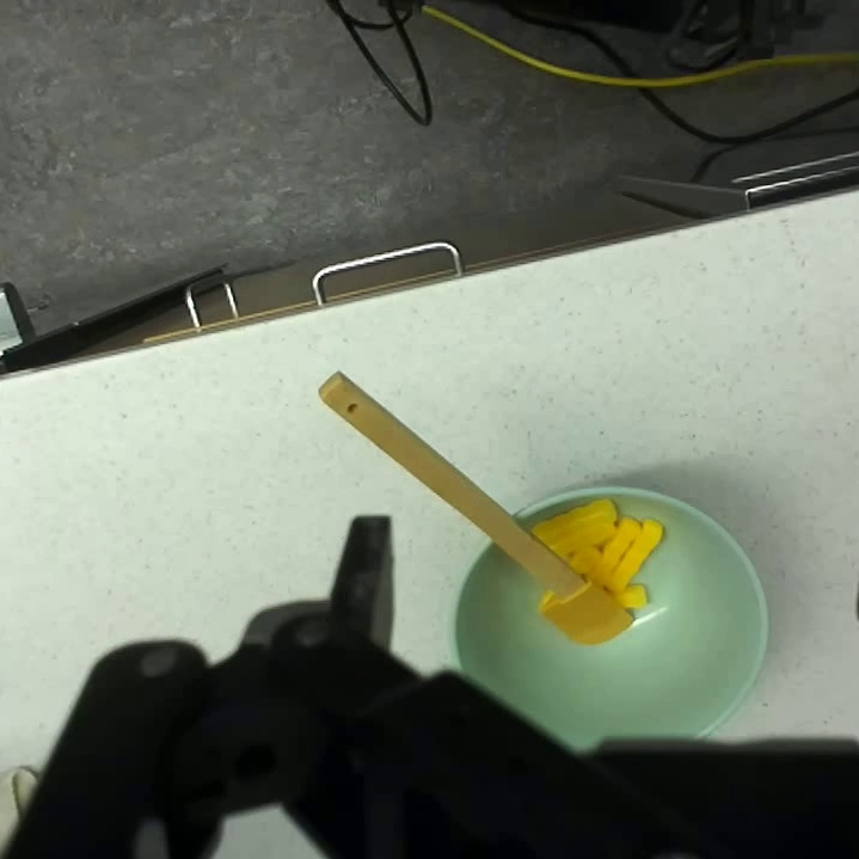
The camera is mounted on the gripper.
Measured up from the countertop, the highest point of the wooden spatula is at 4.8 inches.
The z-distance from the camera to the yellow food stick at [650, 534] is 19.7 inches.
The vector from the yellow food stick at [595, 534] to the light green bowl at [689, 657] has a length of 3.6 inches.
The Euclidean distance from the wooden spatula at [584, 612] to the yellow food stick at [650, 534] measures 2.3 inches.
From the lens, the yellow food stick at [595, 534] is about 19.9 inches away.
